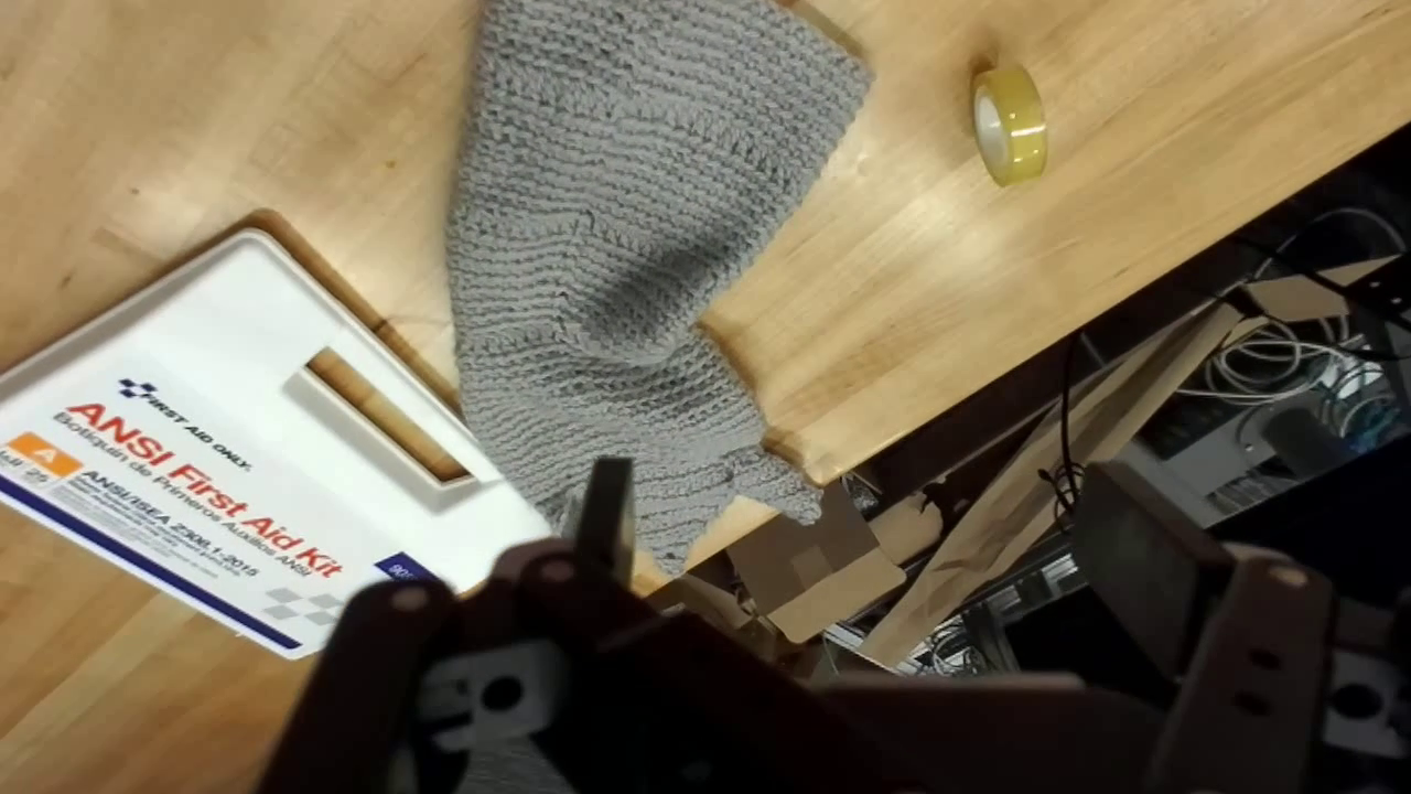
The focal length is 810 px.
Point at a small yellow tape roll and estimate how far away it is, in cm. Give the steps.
Position in the image: (1011, 125)
Edges: (1000, 66), (1018, 183)
Span in the image = sqrt((1018 - 1000)**2 + (183 - 66)**2) = 118 px
Actual span ~ 4.5 cm
Depth = focal length * actual span / span in the image = 810 * 4.5 / 118 = 30.9 cm
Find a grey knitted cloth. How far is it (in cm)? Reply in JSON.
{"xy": [617, 222], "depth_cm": 34.6}
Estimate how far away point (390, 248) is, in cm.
35.5
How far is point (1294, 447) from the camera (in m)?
1.733
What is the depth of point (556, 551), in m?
0.116
